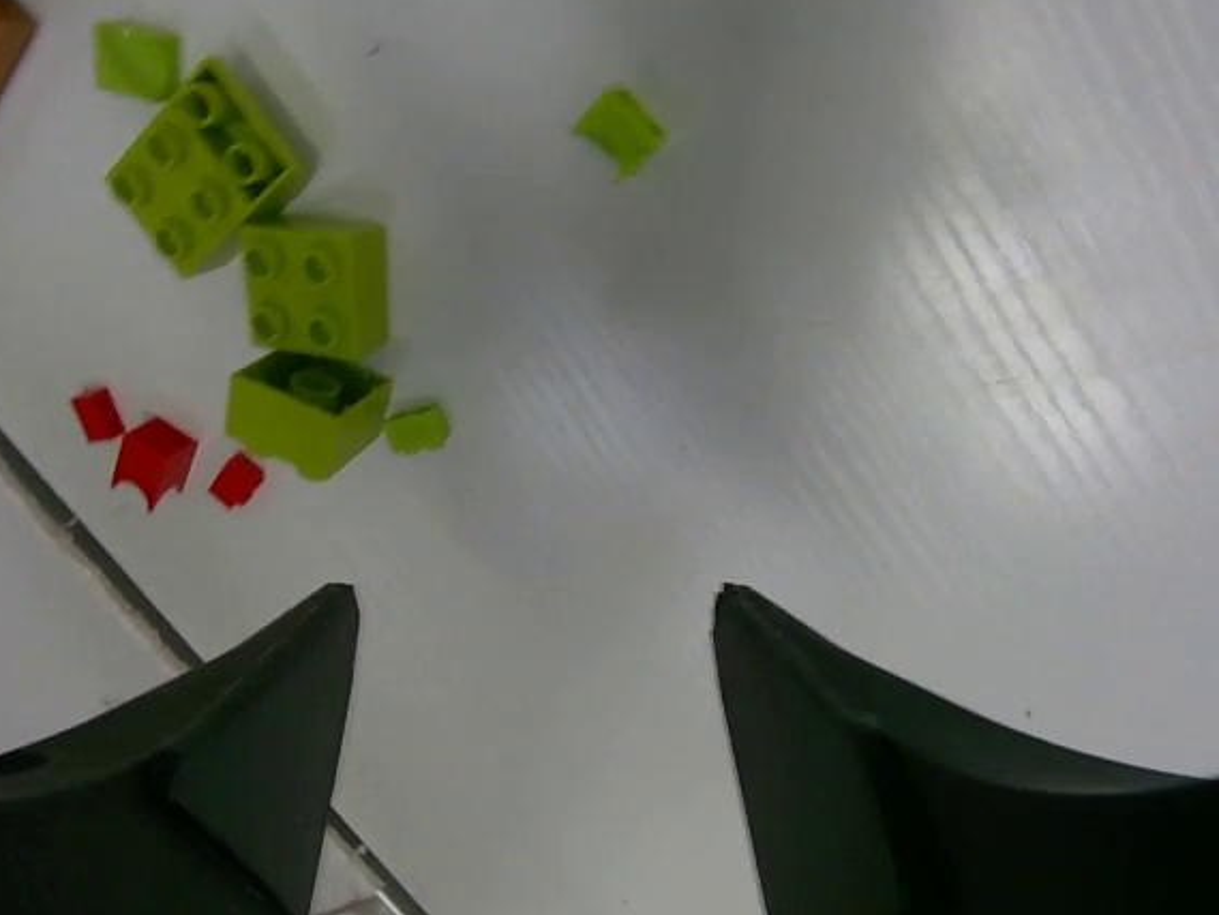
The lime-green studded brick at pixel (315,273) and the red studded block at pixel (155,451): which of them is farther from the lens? The red studded block
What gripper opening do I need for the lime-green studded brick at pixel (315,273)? 3.5 centimetres
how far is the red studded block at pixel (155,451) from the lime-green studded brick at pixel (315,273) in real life 8.9 centimetres
